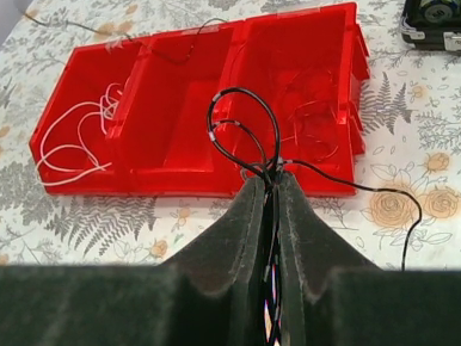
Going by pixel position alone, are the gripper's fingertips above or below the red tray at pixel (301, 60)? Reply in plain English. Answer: In the frame, the gripper's fingertips are below the red tray at pixel (301, 60).
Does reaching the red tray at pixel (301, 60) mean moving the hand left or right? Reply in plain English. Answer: In the photo, the red tray is found to the right of the gripper.
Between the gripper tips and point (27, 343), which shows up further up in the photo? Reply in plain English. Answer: In the photo, the gripper tips appear further up.
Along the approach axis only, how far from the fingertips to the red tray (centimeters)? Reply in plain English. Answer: The red tray lies ahead of the gripper tips, along the gripper axis, by 30.7 cm.
